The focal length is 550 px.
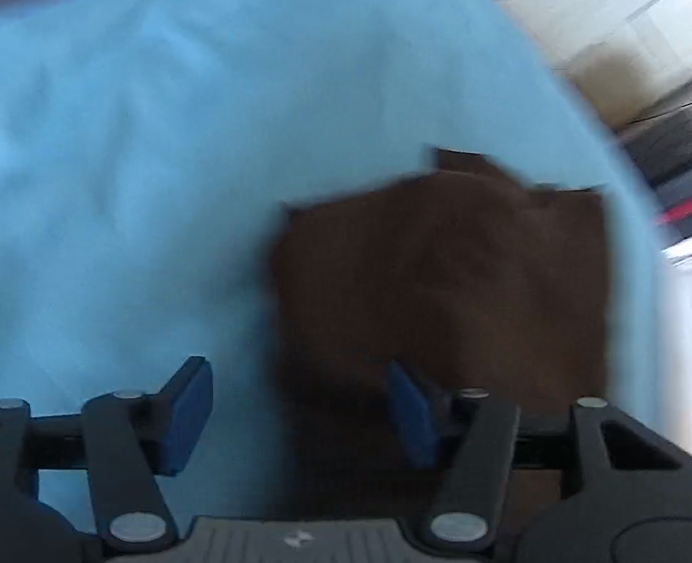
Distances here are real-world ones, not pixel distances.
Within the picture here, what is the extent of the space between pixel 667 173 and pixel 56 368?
1.41 meters

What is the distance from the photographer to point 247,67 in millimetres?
248

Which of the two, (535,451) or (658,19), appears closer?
(535,451)

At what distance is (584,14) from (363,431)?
1918 mm

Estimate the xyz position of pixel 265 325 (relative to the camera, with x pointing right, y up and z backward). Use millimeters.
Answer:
(-29, -16, -198)

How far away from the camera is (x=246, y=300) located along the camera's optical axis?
0.648ft

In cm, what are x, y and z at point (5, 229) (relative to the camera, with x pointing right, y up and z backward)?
(-10.4, 1.5, -14.3)

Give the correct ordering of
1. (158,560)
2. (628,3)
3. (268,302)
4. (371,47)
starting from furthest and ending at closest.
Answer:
(628,3) → (371,47) → (268,302) → (158,560)

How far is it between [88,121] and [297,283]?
0.324ft

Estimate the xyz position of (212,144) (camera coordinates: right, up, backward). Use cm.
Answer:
(-5.5, 5.7, -21.5)

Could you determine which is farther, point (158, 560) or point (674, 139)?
point (674, 139)

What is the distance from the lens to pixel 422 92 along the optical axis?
0.36m

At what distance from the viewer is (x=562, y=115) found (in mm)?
558

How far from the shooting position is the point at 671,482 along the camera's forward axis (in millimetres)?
67

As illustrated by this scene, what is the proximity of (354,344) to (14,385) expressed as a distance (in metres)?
0.11

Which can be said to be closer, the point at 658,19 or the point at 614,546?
the point at 614,546

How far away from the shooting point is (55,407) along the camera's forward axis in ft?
0.45

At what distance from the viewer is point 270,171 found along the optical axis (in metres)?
0.23

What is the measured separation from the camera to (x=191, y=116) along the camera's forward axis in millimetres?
213

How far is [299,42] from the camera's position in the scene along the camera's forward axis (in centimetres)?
28.6

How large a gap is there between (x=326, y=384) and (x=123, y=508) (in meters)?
0.12

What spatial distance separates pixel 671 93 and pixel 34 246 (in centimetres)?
217.9

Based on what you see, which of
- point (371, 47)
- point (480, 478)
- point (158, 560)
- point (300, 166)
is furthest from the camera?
point (371, 47)
